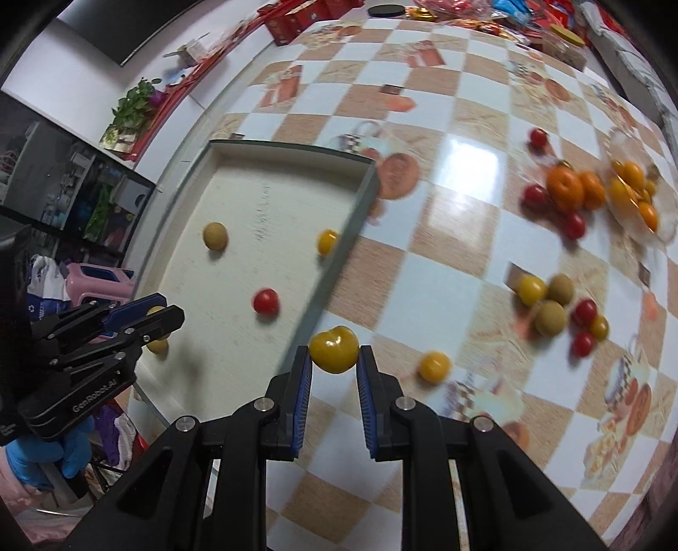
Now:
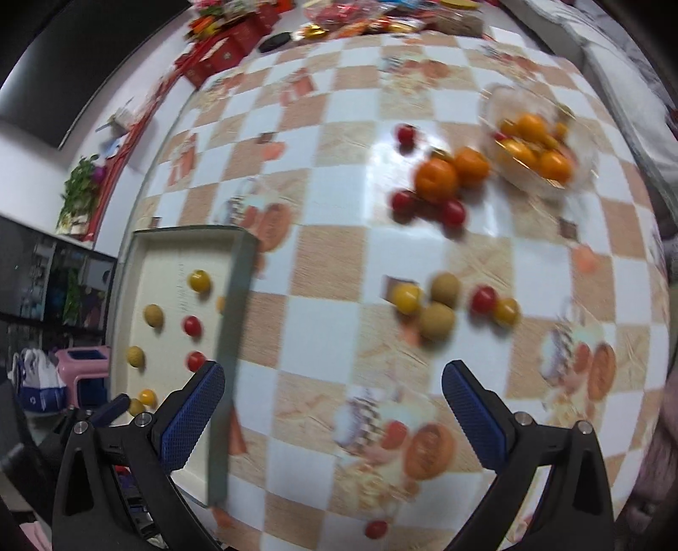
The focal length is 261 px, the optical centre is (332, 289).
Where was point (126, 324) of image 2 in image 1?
[170, 241]
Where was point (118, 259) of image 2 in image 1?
[156, 185]
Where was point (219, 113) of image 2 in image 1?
[331, 54]
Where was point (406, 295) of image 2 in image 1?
[533, 286]
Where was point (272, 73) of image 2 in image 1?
[393, 35]
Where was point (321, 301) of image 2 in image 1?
[443, 267]
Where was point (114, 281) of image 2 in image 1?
[147, 205]
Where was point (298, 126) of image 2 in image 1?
[429, 90]
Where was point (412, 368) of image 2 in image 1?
[516, 362]
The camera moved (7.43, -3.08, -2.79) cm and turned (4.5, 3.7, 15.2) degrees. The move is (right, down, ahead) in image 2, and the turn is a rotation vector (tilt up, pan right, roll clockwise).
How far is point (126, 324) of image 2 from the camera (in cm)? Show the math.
In image 1: (170, 241)
Lens distortion: too large to triangulate
Depth by eye ≈ 27.6 cm
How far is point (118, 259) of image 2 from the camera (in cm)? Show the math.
In image 1: (156, 185)
Lens distortion: too large to triangulate
Depth by eye ≈ 115.6 cm
